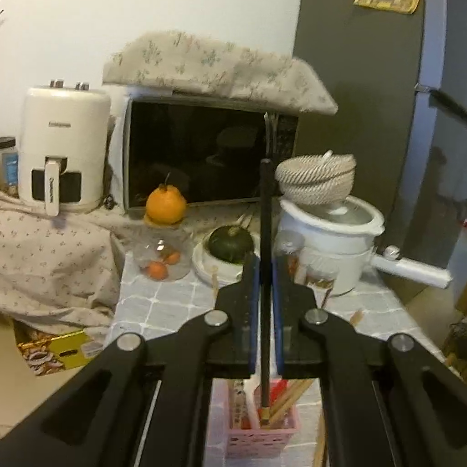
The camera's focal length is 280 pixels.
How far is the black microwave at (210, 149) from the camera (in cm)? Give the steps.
True size ≈ 25.3 cm
Endpoints: (209, 96), (211, 202)
Size in pixels = √((211 - 209)² + (202 - 96)²) = 106 px
Distance from the camera = focal length · true size / size in pixels = 280 · 25.3 / 106 = 66.8 cm
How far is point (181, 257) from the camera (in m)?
0.61
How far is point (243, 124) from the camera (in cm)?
65.8
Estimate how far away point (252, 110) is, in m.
0.66
